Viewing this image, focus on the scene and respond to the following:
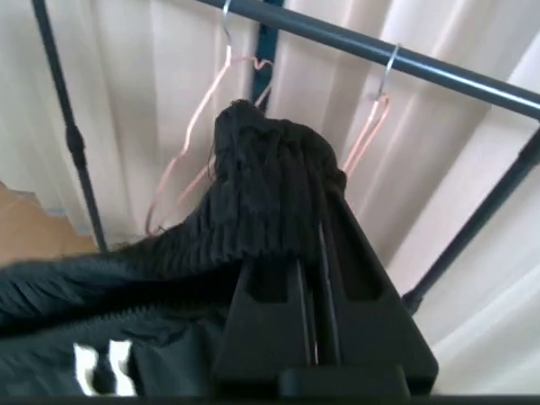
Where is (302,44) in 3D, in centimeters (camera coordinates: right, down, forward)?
(5.4, -26.5, 61.5)

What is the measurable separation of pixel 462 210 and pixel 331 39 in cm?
47.0

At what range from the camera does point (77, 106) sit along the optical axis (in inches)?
40.13

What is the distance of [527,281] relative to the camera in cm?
72.7

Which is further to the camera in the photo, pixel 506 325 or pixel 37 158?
pixel 37 158

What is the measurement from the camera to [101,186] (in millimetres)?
1254

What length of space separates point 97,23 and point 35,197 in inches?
46.04

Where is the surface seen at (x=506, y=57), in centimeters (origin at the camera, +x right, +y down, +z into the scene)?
(32.9, -20.1, 50.2)

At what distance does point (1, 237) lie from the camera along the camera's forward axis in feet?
4.972

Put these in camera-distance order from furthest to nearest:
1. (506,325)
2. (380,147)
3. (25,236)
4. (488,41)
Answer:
(25,236)
(506,325)
(380,147)
(488,41)

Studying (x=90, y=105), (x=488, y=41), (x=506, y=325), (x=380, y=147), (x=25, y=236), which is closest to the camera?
(x=488, y=41)

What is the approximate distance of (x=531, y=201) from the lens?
0.642m

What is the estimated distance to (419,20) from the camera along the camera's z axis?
53.6 centimetres

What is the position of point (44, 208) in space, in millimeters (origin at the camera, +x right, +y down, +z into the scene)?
(-992, 28, 1617)

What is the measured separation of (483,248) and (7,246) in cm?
168.3

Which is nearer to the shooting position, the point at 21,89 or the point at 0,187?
the point at 21,89

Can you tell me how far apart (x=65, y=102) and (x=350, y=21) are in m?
0.541

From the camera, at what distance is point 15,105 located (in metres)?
1.164

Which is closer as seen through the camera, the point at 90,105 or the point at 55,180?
the point at 90,105

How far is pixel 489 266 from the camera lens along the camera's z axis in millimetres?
755

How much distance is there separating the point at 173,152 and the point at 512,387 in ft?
3.533

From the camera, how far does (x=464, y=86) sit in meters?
0.355

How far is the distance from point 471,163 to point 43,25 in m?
0.747
